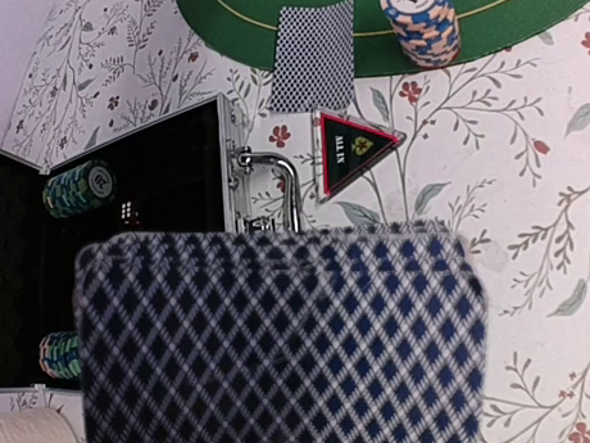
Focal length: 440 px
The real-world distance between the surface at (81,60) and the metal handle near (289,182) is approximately 334 millimetres.
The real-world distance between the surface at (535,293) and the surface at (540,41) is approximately 160 millimetres.
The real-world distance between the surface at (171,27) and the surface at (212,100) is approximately 151 millimetres.
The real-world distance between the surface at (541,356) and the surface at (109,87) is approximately 433 millimetres.
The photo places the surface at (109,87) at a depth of 404 millimetres.
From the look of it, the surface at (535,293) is 214 millimetres from the camera.
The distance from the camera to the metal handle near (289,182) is 285 millimetres.
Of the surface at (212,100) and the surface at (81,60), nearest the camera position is the surface at (212,100).
